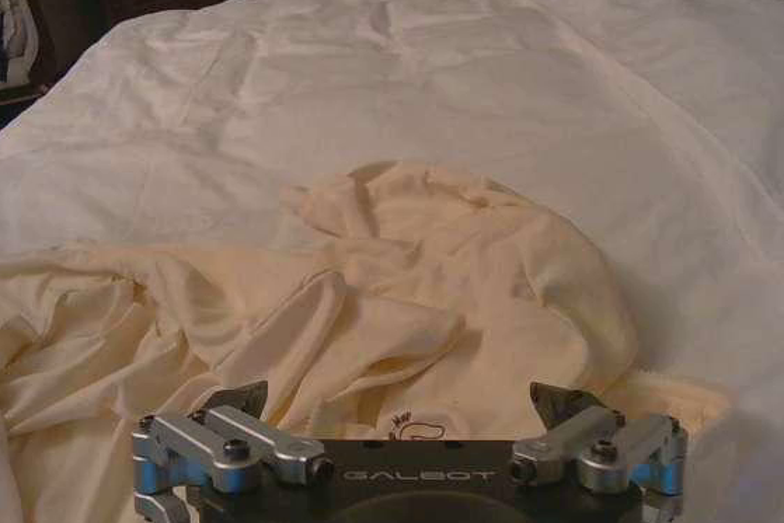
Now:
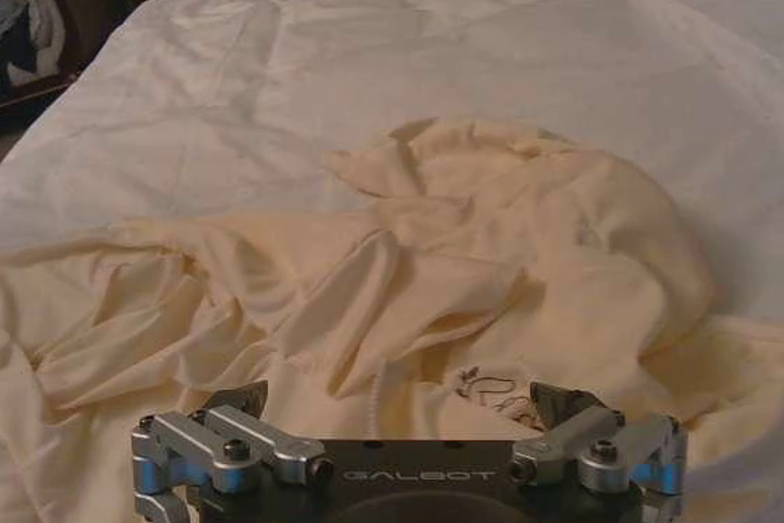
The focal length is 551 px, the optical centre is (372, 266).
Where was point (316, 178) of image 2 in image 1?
[274, 212]
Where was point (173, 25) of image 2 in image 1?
[147, 48]
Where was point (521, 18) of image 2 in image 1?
[483, 70]
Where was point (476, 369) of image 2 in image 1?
[408, 414]
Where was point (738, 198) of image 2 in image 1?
[666, 258]
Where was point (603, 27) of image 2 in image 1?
[558, 85]
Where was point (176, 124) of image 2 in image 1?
[140, 148]
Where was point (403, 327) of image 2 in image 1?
[342, 368]
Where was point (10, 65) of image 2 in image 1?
out of view
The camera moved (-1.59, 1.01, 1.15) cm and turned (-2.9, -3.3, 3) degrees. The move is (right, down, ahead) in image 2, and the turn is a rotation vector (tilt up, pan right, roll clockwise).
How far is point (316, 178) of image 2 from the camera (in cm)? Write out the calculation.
In image 1: (274, 212)
Lens distortion: small
Corrected for the turn = (274, 212) rotated by (2.9, 3.3, -3) degrees = (303, 189)
Parallax in x = 303 - 316 = -13 px
Pixels from centre = 303 - 372 = -69 px
Depth = (focal length × move right - pixels from centre × move ahead) / parallax = (551 × (-1.59) - (-69) × 1.15) / (-13) = (-876.09 - (-79.35)) / (-13) = -796.74 / (-13) = 61.3 cm
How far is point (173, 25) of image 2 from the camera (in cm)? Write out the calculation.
In image 1: (147, 48)
Lens distortion: small
Corrected for the turn = (147, 48) rotated by (2.9, 3.3, -3) degrees = (167, 32)
Parallax in y = 32 - 25 = 7 px, too small to triangulate
Depth by eye ≈ 135.3 cm
